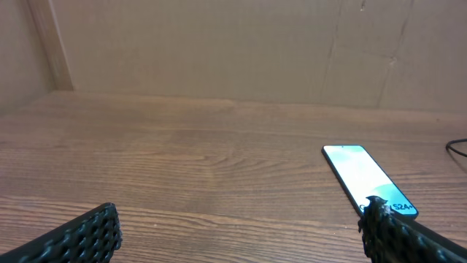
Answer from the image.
How far away along the pointing direction is the phone from the gripper fingertips?
Answer: Around 205 mm.
hmm, the phone... left of my hand or right?
Answer: Right.
